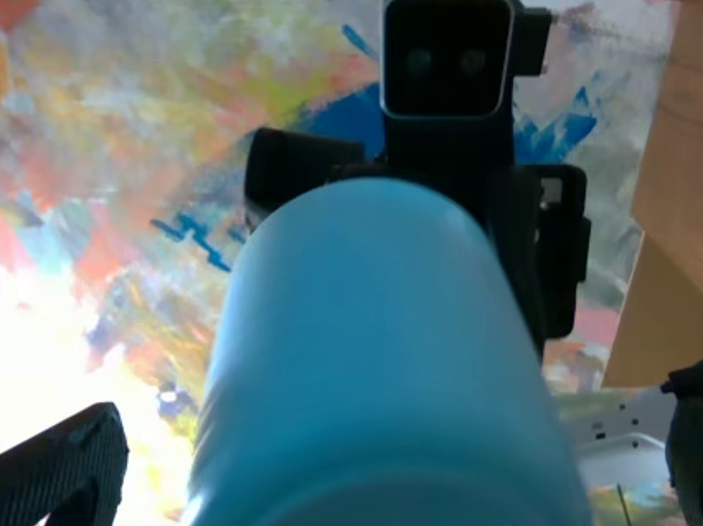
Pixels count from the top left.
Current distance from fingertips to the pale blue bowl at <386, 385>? ~35 mm
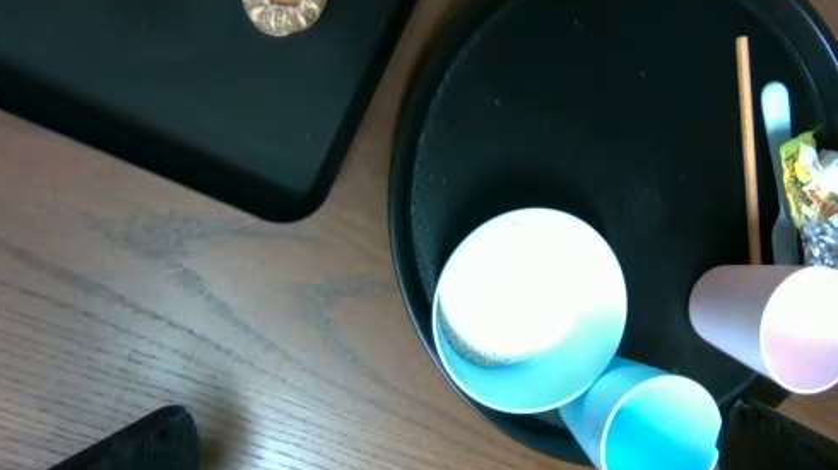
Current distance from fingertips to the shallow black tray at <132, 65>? ~300 mm
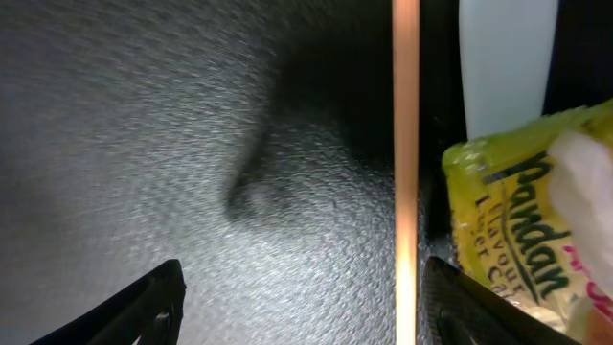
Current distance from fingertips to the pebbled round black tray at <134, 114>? ~82 mm
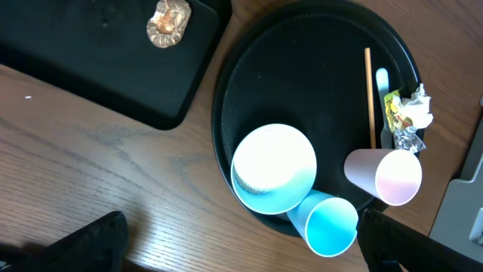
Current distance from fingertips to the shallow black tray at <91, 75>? ~298 mm
